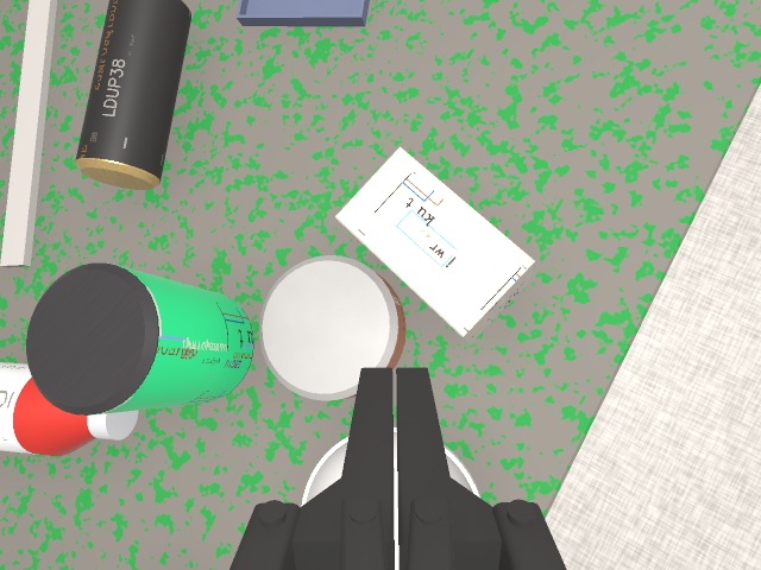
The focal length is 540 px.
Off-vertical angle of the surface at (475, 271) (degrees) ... 90
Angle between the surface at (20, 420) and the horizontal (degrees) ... 9
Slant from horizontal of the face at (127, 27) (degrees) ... 15
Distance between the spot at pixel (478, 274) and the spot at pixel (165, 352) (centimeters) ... 16
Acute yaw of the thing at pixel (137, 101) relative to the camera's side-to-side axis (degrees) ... 82
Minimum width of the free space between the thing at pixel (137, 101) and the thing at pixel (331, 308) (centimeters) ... 12
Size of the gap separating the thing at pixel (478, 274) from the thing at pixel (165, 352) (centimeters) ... 9
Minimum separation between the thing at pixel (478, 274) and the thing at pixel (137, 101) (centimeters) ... 15
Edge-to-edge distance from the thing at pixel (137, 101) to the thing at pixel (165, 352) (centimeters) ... 8
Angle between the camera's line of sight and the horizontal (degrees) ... 75
